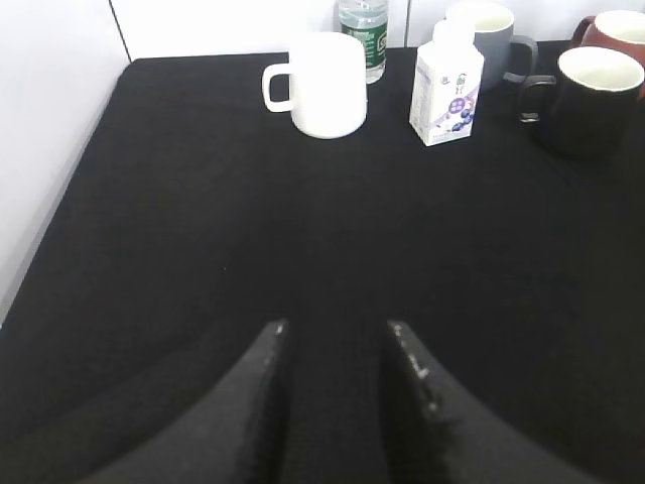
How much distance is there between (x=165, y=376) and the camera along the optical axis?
0.36 metres

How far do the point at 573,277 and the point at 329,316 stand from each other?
202 mm

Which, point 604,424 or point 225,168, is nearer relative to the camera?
point 604,424

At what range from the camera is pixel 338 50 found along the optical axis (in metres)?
0.51

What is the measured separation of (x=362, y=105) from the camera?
538 mm

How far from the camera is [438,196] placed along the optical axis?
0.48 m

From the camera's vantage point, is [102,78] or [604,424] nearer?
[604,424]

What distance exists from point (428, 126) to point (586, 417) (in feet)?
0.98

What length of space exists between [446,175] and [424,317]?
0.17 m

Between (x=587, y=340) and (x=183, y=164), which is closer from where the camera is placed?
(x=587, y=340)

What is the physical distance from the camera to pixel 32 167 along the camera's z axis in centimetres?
49.9

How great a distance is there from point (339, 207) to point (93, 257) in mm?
225

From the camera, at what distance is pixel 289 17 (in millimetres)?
649

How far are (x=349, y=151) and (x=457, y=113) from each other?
0.12m

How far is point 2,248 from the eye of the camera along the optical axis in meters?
0.47

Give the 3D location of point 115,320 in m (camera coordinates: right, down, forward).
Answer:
(-0.164, 0.075, 0.395)

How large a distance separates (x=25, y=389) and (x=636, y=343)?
44.3 centimetres

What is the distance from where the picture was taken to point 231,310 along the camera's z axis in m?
0.40

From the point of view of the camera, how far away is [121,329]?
1.277 ft

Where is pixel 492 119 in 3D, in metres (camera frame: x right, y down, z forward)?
(0.190, -0.119, 0.556)

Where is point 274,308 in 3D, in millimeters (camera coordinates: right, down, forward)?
(-38, 66, 397)
